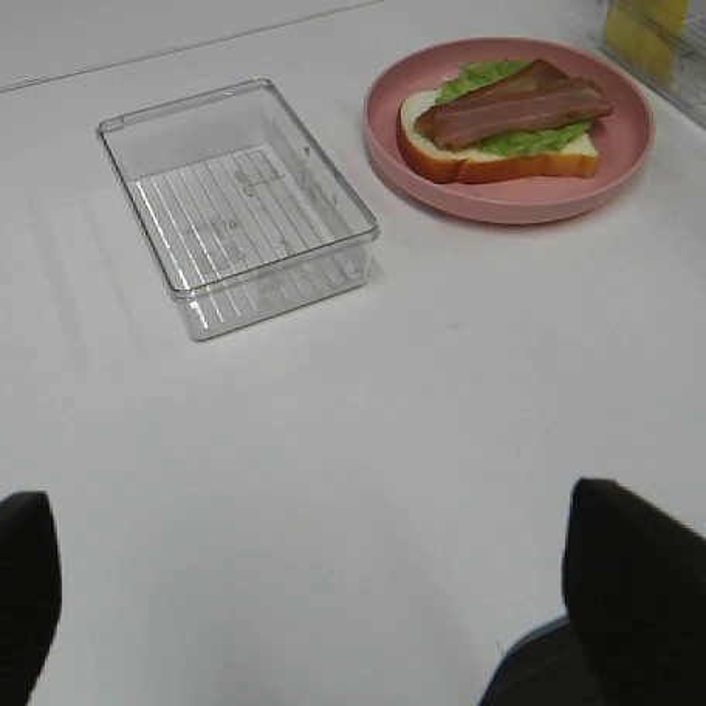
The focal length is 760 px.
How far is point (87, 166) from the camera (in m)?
0.587
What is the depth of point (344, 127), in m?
0.612
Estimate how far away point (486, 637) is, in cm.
34.7
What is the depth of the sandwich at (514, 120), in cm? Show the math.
Real span ≈ 15.3 cm
Edges: (396, 127), (608, 115)
Span in pixels = √((608 − 396)² + (127 − 115)²) = 212 px
Depth = focal length × real span ÷ span in pixels = 760 × 15.3 ÷ 212 = 54.8 cm
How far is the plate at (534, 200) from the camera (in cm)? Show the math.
Real span ≈ 20.3 cm
Edges: (366, 130), (654, 130)
Span in pixels = 654 − 366 = 288 px
Depth = focal length × real span ÷ span in pixels = 760 × 20.3 ÷ 288 = 53.6 cm
